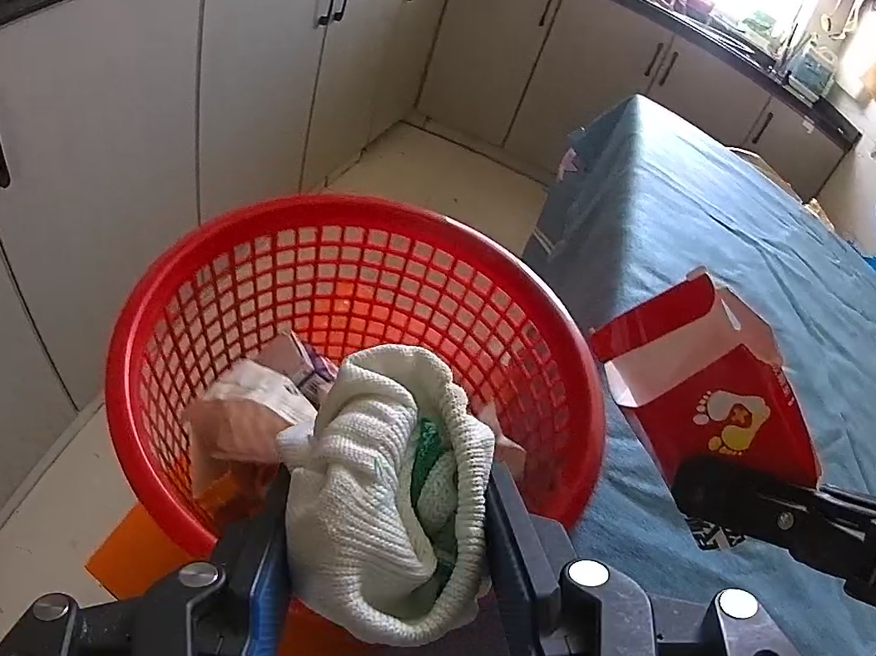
The span of the white knitted cloth wad from edge to edge is 3.9 cm.
By my estimate, the white knitted cloth wad is 8.8 cm from the camera.
